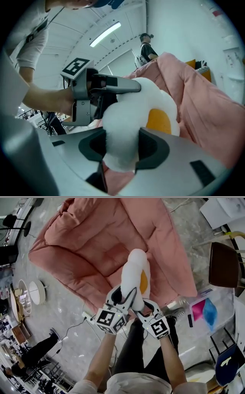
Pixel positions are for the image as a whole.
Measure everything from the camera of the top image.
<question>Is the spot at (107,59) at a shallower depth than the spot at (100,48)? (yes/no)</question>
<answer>no</answer>
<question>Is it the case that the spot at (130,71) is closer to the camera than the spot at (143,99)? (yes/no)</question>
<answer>no</answer>
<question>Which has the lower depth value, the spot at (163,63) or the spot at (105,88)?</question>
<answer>It's the spot at (105,88).</answer>
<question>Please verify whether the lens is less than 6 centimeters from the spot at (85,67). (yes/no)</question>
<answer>no</answer>
